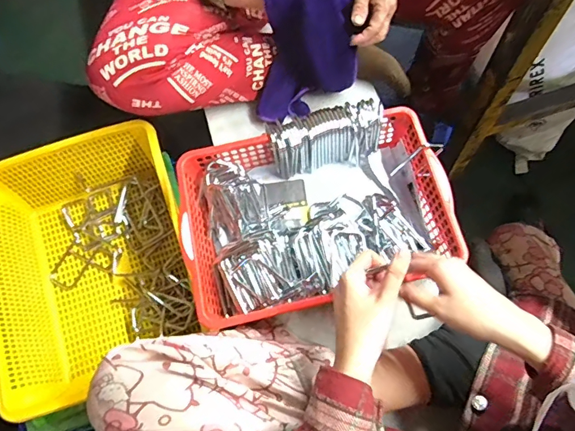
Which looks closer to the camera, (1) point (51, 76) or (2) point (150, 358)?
(2) point (150, 358)

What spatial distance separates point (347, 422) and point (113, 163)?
61.2 cm

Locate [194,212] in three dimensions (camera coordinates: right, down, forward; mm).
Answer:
(-133, -4, 636)

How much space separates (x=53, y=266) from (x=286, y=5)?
0.592 m

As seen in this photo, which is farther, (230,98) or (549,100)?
(549,100)

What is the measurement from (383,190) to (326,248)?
0.166 metres

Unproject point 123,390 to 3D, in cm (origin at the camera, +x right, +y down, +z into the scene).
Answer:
(-17.9, 19.3, 49.0)

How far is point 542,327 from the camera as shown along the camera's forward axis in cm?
39.8

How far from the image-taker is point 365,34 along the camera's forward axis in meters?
0.635

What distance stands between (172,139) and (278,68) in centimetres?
38.6

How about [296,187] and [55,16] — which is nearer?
[296,187]

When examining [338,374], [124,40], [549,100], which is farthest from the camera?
[549,100]

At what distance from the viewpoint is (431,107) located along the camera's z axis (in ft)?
3.231

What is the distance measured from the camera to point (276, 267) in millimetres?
599

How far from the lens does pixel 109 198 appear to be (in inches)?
32.43

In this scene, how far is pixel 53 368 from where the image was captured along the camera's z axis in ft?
2.326

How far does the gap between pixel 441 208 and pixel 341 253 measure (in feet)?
0.505

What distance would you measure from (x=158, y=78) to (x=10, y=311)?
0.413m

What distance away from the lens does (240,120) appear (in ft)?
2.491

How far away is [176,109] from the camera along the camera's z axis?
68.8 cm

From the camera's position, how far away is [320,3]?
2.027ft

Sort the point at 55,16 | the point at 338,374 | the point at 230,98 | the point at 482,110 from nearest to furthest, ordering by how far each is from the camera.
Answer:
1. the point at 338,374
2. the point at 230,98
3. the point at 482,110
4. the point at 55,16

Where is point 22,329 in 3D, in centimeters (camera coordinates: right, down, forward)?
(-40.1, 17.3, 68.8)
